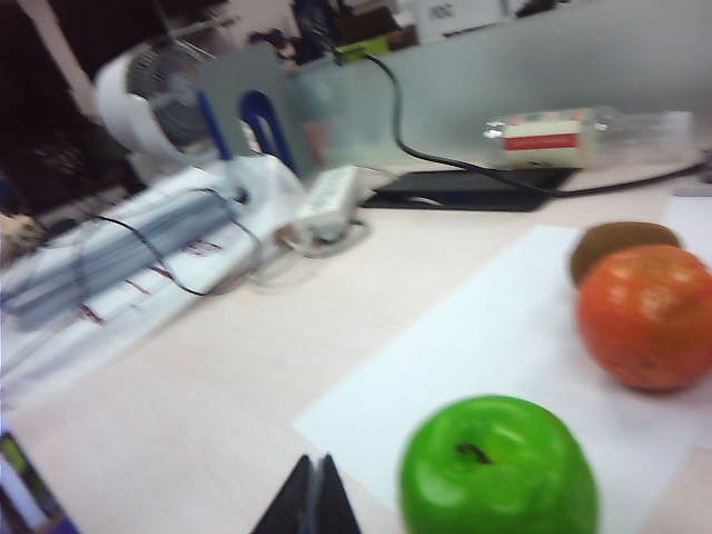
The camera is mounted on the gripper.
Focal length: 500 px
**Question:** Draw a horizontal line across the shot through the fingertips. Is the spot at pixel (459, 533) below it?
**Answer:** yep

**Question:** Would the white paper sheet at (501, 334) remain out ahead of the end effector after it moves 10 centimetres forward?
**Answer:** yep

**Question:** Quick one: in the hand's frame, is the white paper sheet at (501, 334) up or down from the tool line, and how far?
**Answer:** 15.1 centimetres down

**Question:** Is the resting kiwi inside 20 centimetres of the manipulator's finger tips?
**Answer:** nope

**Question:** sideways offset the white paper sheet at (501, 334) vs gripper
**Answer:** 10.4 centimetres to the right

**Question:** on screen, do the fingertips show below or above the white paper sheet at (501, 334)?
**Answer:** below

